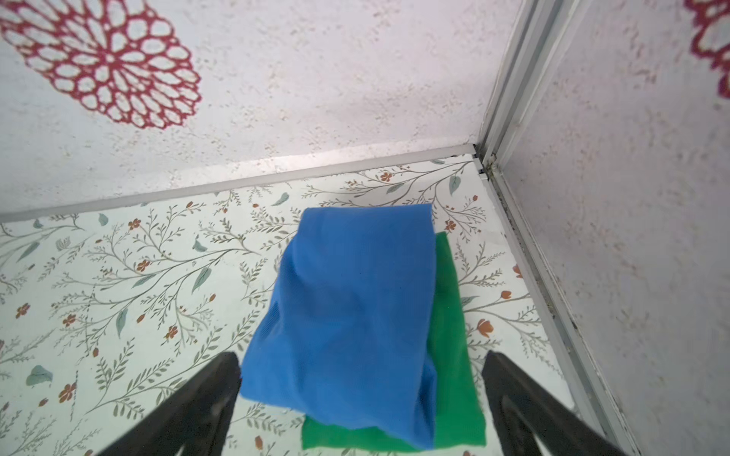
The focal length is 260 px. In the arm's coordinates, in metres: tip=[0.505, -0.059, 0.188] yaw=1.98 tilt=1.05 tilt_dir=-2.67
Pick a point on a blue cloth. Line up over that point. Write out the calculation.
Blue cloth: at (338, 361)
Spot straight below the gripper: (375, 383)
Error right in the image ≈ -0.026 m
Error up in the image ≈ 0.012 m
Image right, in the arm's axes = (cos(yaw), sin(yaw)) = (cos(1.98), sin(1.98)) = (-0.398, 0.917)
Image up, in the arm's axes = (-sin(yaw), cos(yaw)) = (-0.917, -0.398)
Move = error right × image right + error up × image up = -0.026 × (-0.398, 0.917) + 0.012 × (-0.917, -0.398) = (-0.001, -0.029) m
Target = tip + move = (0.505, -0.059) + (-0.001, -0.029) = (0.504, -0.088) m
Distance to move = √((-0.001)² + (-0.029)²) = 0.029 m
Lined up before moving (within 0.02 m)? 0.029 ≥ 0.02, so no
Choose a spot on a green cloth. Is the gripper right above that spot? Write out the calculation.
Green cloth: at (460, 418)
Spot straight below the gripper: (375, 383)
Error right in the image ≈ 0.062 m
Error up in the image ≈ -0.020 m
Image right, in the arm's axes = (cos(yaw), sin(yaw)) = (cos(1.98), sin(1.98)) = (-0.398, 0.917)
Image up, in the arm's axes = (-sin(yaw), cos(yaw)) = (-0.917, -0.398)
Move = error right × image right + error up × image up = 0.062 × (-0.398, 0.917) + (-0.020) × (-0.917, -0.398) = (-0.006, 0.065) m
Target = tip + move = (0.505, -0.059) + (-0.006, 0.065) = (0.499, 0.006) m
Distance to move = √((-0.006)² + 0.065²) = 0.065 m
Lined up (within 0.02 m)? 0.065 ≥ 0.02, so no
